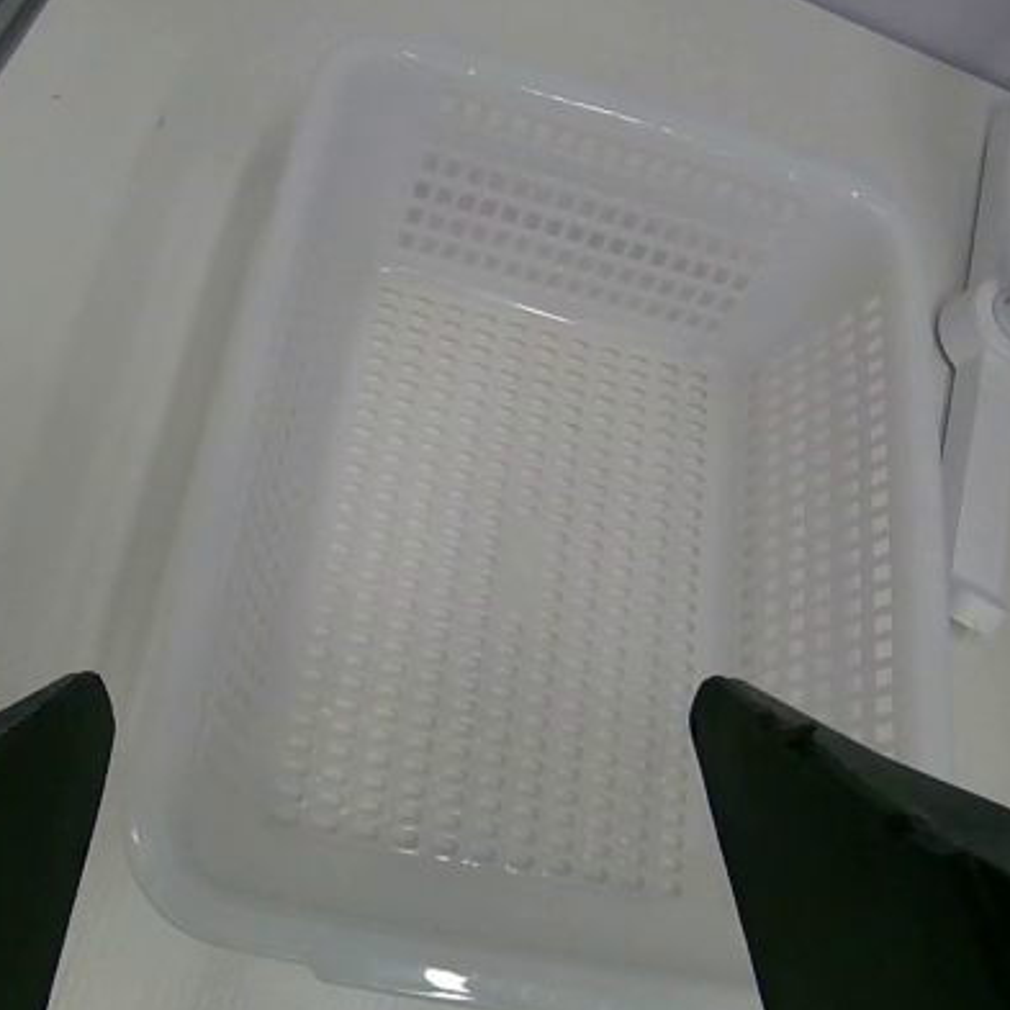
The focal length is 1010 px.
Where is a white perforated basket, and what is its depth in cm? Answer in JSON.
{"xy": [569, 445], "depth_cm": 46.6}
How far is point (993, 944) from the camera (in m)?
0.075
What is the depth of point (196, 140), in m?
0.481
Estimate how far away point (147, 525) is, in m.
0.410
